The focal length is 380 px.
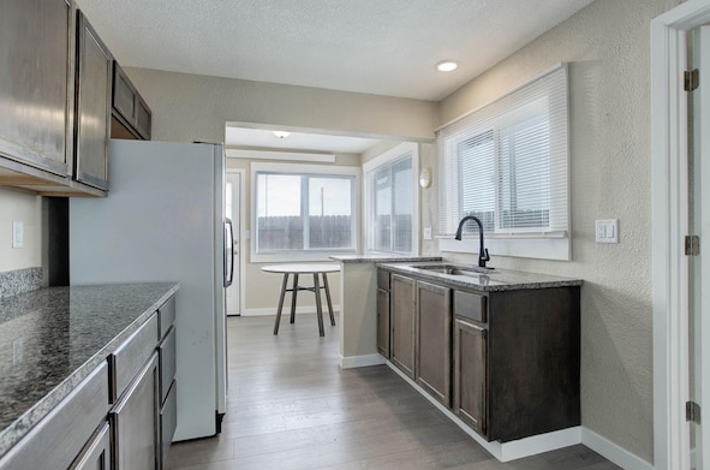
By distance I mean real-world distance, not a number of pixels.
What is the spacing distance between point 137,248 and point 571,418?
2544 millimetres

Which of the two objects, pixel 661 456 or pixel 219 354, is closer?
pixel 661 456

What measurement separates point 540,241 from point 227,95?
2.49 meters

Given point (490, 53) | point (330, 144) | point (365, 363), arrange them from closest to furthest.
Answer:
point (490, 53) < point (365, 363) < point (330, 144)

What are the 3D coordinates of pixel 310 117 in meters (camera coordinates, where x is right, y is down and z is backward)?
(-0.37, -0.98, -3.18)

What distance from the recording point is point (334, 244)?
19.4 ft

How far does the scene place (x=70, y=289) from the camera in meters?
1.91

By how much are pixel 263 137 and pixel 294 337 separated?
99.9 inches

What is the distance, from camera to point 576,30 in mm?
2122

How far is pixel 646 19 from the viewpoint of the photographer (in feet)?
5.73

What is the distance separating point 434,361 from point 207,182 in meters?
1.77

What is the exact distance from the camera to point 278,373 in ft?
10.6

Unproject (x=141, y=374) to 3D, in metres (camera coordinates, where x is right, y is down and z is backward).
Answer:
(-0.78, 0.51, -1.41)

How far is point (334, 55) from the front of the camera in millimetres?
2644

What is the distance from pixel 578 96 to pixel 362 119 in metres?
1.73

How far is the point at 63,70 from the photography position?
149 cm

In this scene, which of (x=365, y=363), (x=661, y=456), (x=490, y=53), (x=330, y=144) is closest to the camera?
(x=661, y=456)

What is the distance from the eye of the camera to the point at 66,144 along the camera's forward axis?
1.52 meters

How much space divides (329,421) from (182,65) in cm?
265

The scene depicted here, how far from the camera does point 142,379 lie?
4.65 ft

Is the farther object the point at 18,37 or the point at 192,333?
the point at 192,333

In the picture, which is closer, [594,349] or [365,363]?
[594,349]

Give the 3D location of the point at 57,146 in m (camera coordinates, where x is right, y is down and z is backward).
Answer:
(-1.12, -0.33, -1.45)
